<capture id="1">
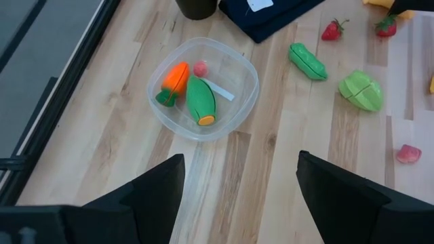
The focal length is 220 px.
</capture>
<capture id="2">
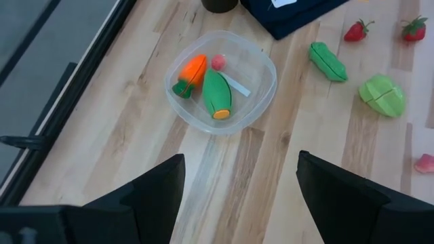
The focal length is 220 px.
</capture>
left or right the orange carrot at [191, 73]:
left
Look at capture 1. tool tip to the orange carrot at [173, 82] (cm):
30.2
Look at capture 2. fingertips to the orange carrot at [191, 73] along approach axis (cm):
29.3
